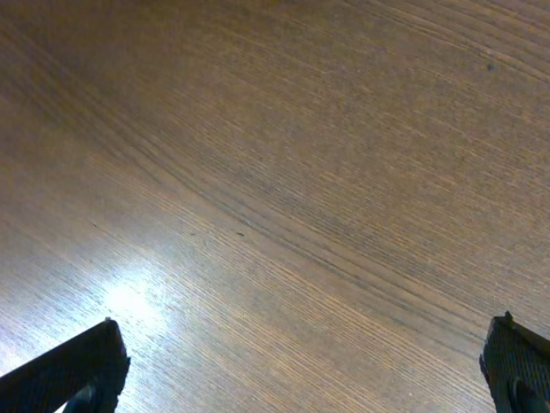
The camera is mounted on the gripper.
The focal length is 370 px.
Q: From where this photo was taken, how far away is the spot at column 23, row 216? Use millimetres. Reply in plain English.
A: 350 mm or so.
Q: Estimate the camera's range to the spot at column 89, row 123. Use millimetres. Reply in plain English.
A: It's about 320 mm away.
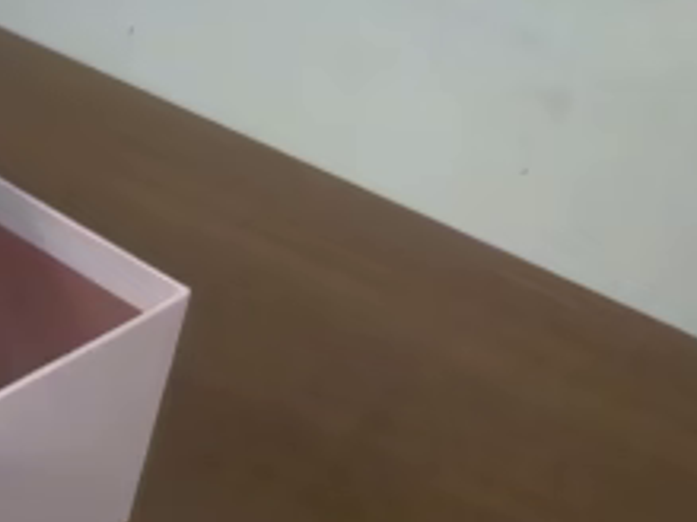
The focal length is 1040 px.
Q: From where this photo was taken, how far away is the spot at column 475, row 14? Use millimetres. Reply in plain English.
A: 597 mm or so.
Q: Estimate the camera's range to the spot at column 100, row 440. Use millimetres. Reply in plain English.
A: It's about 296 mm away.
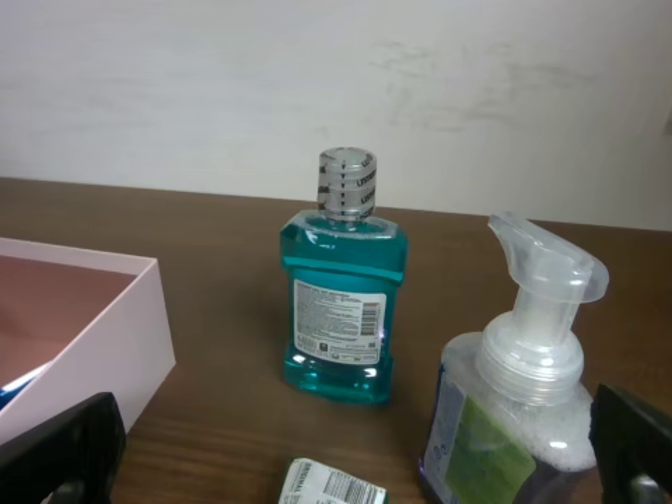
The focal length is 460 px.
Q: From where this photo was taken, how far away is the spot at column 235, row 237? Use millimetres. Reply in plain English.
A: 538 mm or so.
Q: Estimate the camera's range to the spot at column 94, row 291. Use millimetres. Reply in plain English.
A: It's about 326 mm away.
